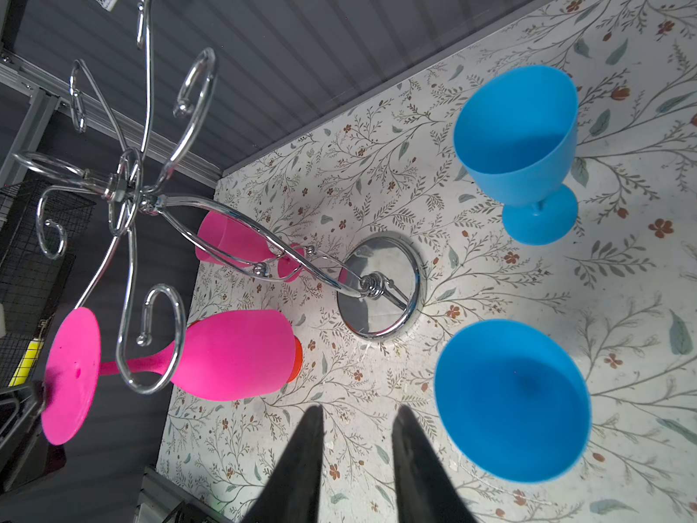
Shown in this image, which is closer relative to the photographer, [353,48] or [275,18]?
[275,18]

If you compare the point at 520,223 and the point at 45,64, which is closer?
the point at 520,223

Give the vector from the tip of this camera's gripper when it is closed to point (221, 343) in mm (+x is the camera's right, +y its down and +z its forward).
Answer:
(-113, 19, 168)

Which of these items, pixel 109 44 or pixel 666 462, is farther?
pixel 109 44

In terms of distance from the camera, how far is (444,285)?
1.244 ft

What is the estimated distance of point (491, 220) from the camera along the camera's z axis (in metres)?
0.36

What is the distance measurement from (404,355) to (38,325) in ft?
1.95

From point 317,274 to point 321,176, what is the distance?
331 mm

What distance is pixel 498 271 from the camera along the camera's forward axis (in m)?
0.34

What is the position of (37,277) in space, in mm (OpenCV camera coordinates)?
(-548, 27, 536)

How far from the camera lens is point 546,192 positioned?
0.758ft

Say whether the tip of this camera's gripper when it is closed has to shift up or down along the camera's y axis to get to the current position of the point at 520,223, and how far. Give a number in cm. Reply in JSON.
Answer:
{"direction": "up", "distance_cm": 9.1}

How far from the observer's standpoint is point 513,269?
33.4 cm

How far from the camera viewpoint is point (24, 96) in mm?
624

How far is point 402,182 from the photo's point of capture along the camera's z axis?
464mm

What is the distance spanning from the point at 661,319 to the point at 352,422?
355 millimetres

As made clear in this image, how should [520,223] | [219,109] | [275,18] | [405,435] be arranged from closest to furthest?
[405,435] → [520,223] → [275,18] → [219,109]

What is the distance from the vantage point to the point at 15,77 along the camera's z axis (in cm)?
60.1

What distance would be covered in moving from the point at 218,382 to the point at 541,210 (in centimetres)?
37.4

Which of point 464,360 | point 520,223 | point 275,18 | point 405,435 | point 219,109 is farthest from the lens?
point 219,109

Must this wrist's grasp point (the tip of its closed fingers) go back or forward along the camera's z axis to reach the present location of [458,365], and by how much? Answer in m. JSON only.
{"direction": "forward", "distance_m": 0.117}

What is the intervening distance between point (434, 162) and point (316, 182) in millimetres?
254

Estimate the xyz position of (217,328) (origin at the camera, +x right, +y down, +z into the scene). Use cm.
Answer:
(-11.7, 5.6, 26.7)

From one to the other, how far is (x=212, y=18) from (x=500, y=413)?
2.157 ft

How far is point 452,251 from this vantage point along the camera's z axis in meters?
0.38

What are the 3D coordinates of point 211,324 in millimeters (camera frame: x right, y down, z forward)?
(-123, 53, 270)

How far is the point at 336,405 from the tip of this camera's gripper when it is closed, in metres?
0.37
